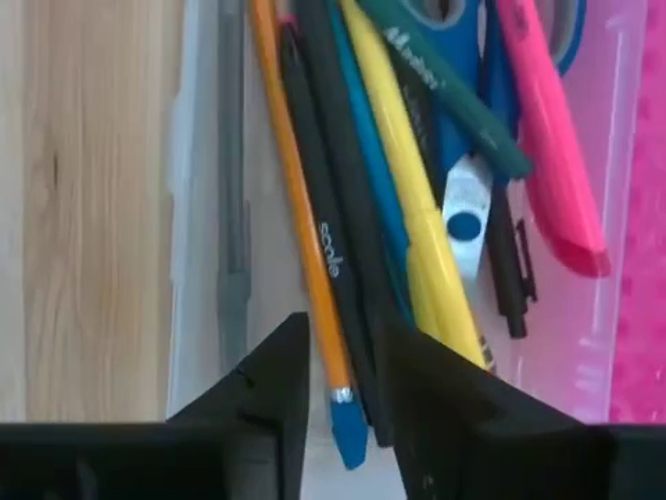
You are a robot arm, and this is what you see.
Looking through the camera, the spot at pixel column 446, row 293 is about 139 mm away.
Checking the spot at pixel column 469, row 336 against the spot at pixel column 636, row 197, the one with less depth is the spot at pixel column 469, row 336.
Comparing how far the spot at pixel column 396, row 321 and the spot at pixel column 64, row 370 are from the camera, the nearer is the spot at pixel column 396, row 321.
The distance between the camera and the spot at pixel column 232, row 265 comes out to 154 mm.
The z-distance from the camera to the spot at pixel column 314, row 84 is 144 mm.
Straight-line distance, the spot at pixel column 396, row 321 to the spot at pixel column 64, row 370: 116 mm.
